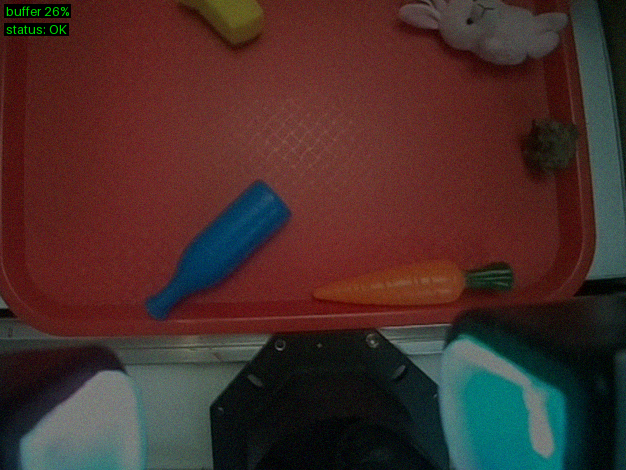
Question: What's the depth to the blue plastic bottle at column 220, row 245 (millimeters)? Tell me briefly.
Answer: About 259 mm from the camera.

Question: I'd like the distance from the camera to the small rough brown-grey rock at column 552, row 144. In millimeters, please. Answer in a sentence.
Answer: The small rough brown-grey rock at column 552, row 144 sits about 274 mm away.

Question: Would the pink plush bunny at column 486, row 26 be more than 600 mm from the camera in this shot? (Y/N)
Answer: N

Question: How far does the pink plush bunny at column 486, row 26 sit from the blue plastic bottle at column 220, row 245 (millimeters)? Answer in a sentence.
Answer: It comes to 231 mm.

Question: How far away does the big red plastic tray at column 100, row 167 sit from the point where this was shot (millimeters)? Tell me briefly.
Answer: Estimated at 283 mm.

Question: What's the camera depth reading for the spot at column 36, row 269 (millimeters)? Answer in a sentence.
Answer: The spot at column 36, row 269 sits about 277 mm away.

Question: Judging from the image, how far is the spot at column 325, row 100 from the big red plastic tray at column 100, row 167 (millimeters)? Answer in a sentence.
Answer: It comes to 164 mm.

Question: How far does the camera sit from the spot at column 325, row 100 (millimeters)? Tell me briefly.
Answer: About 293 mm.

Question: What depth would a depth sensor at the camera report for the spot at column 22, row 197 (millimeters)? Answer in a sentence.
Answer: Its depth is about 278 mm.

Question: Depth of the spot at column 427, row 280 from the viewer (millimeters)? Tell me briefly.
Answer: 270 mm.

